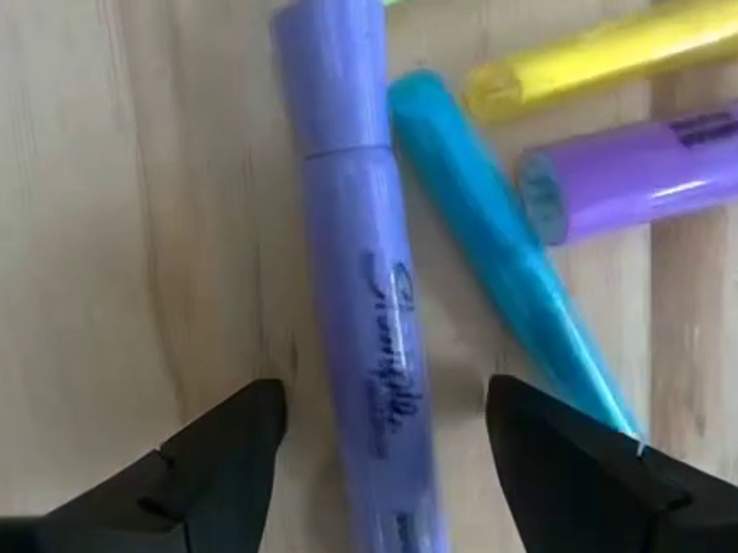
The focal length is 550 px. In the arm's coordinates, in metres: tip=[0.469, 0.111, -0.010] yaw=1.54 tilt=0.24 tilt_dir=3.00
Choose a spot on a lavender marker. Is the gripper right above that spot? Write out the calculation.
Lavender marker: at (358, 321)
Spot straight below the gripper: (388, 400)
Offset right in the picture ≈ -0.008 m
Offset up in the picture ≈ 0.019 m
Picture right, in the arm's axes = (cos(yaw), sin(yaw)) = (cos(1.54), sin(1.54)) = (0.031, 1.000)
Picture up, in the arm's axes = (-sin(yaw), cos(yaw)) = (-1.000, 0.031)
Move = offset right * picture right + offset up * picture up = -0.008 * (0.031, 1.000) + 0.019 * (-1.000, 0.031) = (-0.019, -0.007) m
Target = tip + move = (0.469, 0.111) + (-0.019, -0.007) = (0.450, 0.104) m
Distance to move = sqrt((-0.019)^2 + (-0.007)^2) = 0.02025 m
Lined up (within 0.02 m)? 0.02025 >= 0.02, so no
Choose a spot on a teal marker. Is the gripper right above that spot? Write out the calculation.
Teal marker: at (496, 253)
Spot straight below the gripper: (388, 400)
Offset right in the picture ≈ 0.016 m
Offset up in the picture ≈ 0.030 m
Picture right, in the arm's axes = (cos(yaw), sin(yaw)) = (cos(1.54), sin(1.54)) = (0.031, 1.000)
Picture up, in the arm's axes = (-sin(yaw), cos(yaw)) = (-1.000, 0.031)
Move = offset right * picture right + offset up * picture up = 0.016 * (0.031, 1.000) + 0.030 * (-1.000, 0.031) = (-0.030, 0.017) m
Target = tip + move = (0.469, 0.111) + (-0.030, 0.017) = (0.439, 0.128) m
Distance to move = sqrt((-0.030)^2 + 0.017^2) = 0.034 m
Lined up (within 0.02 m)? 0.034 >= 0.02, so no
